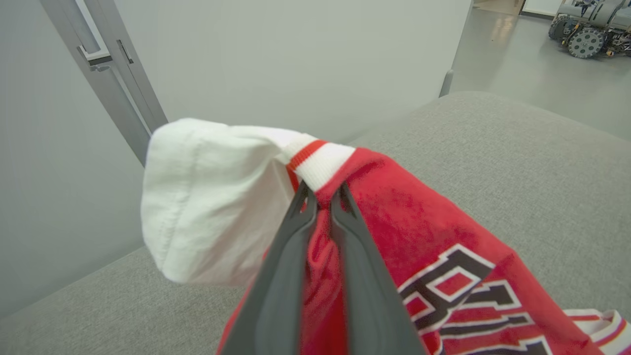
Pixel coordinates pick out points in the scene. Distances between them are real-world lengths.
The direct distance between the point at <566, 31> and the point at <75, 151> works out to 313.1cm.
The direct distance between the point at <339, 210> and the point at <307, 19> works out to 52.5cm.
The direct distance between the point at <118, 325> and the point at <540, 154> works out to 51.2cm.
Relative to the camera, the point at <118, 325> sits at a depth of 18.4cm.
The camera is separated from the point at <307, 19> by 49.6cm.
